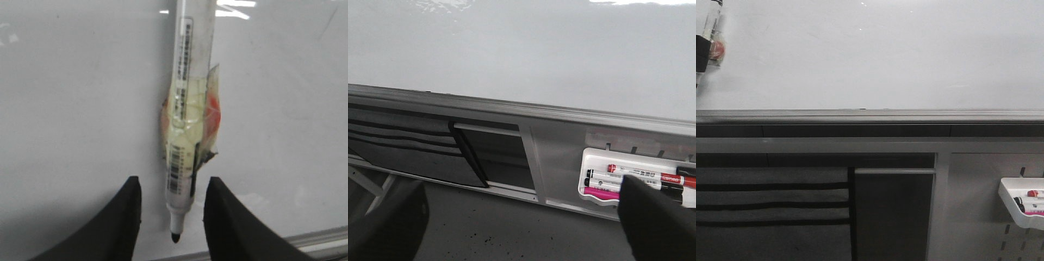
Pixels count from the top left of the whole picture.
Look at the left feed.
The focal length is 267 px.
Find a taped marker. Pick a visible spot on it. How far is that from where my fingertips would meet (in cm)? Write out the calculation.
Where the fingertips would meet: pixel (173, 195), depth ~ 11.6 cm
Taped marker: pixel (187, 109), depth ~ 11.3 cm
Forward = object depth - fingertip depth = 11.3 - 11.6 = -0.3 cm
Right of the fingertips ~ 0.6 cm
Down from the fingertips ~ -3.7 cm
Total distance = sqrt(forward**2 + right**2 + down**2) = sqrt((-0.3)**2 + 0.6**2 + (-3.7)**2) = 3.8 cm
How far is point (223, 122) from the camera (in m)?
0.142
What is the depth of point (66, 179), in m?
0.143
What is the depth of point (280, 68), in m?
0.137
